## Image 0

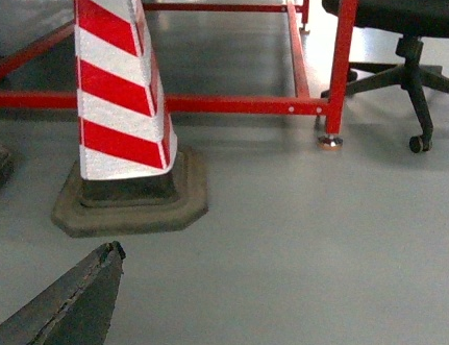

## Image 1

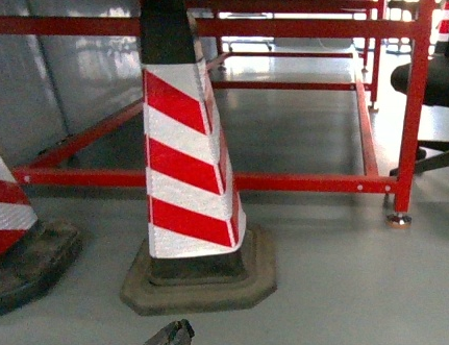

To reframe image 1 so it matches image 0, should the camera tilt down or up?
Down.
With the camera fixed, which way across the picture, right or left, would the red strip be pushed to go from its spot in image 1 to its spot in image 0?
Left.
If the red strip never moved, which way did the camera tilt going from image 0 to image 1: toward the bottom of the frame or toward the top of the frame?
Toward the top of the frame.
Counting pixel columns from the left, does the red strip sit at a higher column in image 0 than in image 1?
No.
